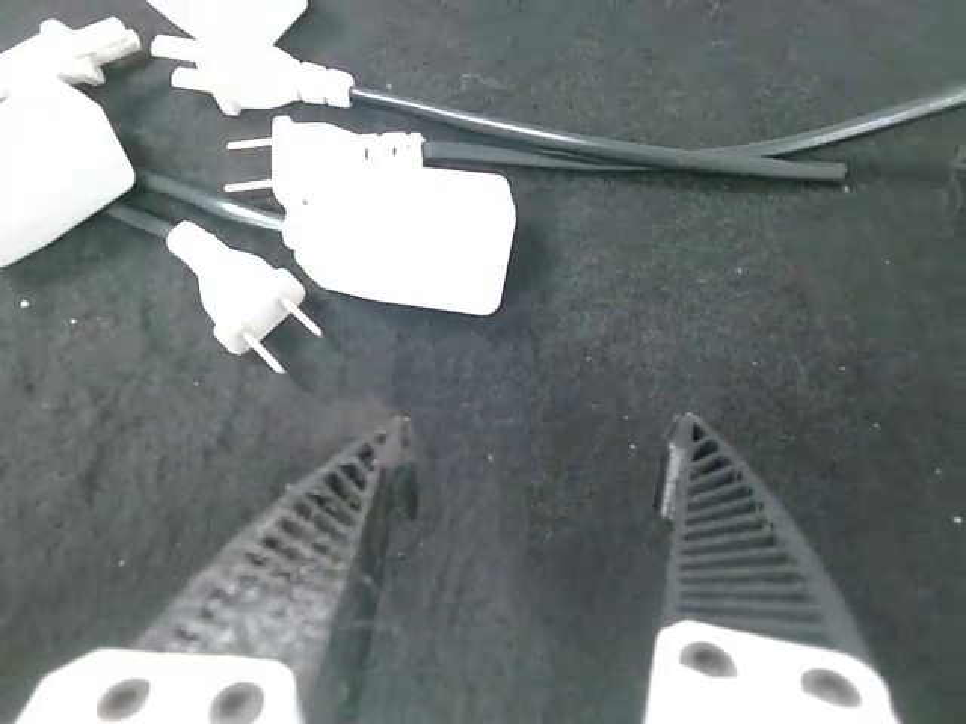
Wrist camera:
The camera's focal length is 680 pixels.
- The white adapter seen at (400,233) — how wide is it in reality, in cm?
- 3.3 centimetres
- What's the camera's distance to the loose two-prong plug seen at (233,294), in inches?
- 6.8 inches
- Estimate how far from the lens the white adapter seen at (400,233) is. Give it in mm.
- 164 millimetres
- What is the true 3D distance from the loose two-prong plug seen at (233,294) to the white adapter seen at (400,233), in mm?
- 46 millimetres
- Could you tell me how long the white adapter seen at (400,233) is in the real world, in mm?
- 58 millimetres
